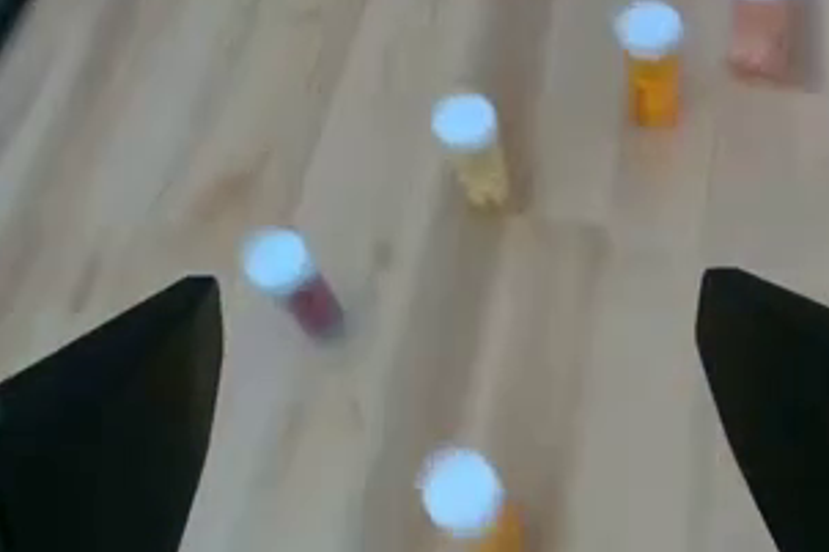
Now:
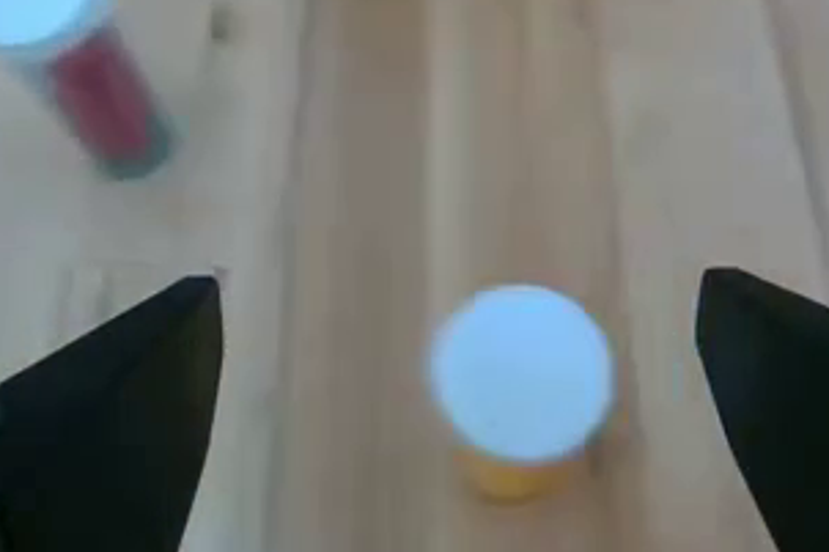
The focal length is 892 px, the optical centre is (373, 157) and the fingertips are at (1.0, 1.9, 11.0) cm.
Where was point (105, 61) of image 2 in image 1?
[312, 290]
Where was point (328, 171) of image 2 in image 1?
[425, 352]
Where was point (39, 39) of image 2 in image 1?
[277, 287]
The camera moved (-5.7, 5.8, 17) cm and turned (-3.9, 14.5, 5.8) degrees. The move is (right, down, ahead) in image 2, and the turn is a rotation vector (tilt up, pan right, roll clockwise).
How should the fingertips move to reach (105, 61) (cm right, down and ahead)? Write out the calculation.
Same point in image 1: (312, 290)
Lens distortion: small
Corrected for the turn = (312, 290) rotated by (3.9, -14.5, -5.8) degrees = (89, 251)
Parallax in y = 251 − 61 = 190 px
Pixels from centre = 251 − 157 = 94 px
Depth = (focal length × move down − pixels from centre × move ahead) / parallax = (892 × 5.8 − 94 × 17) / 190 = (5173.6 − 1598) / 190 = 3575.6 / 190 = 18.8 cm
Right of the camera = (x − centre x) × depth / focal length = (105 − 373) × 18.8 / 892 = -5.6 cm
Down from the camera = (y − centre y) × depth / focal length = (61 − 157) × 18.8 / 892 = -2.0 cm
Offset = (right, down, depth) − fingertips = (-5.6, -2.0, 18.8) − (1.0, 1.9, 11.0) = (-6.6, -3.9, 7.8) cm
Between the fingers? no
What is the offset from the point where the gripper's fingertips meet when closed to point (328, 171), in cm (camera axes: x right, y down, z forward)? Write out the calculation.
Same point in image 1: (425, 352)
Lens distortion: small
Corrected for the turn = (425, 352) rotated by (3.9, -14.5, -5.8) degrees = (215, 297)
Parallax in y = 297 − 171 = 126 px
Pixels from centre = 297 − 157 = 140 px
Depth = (focal length × move down − pixels from centre × move ahead) / parallax = (892 × 5.8 − 140 × 17) / 126 = (5173.6 − 2380) / 126 = 2793.6 / 126 = 22.2 cm
Right of the camera = (x − centre x) × depth / focal length = (328 − 373) × 22.2 / 892 = -1.1 cm
Down from the camera = (y − centre y) × depth / focal length = (171 − 157) × 22.2 / 892 = 0.3 cm
Offset = (right, down, depth) − fingertips = (-1.1, 0.3, 22.2) − (1.0, 1.9, 11.0) = (-2.1, -1.6, 11.2) cm
Between the fingers? no
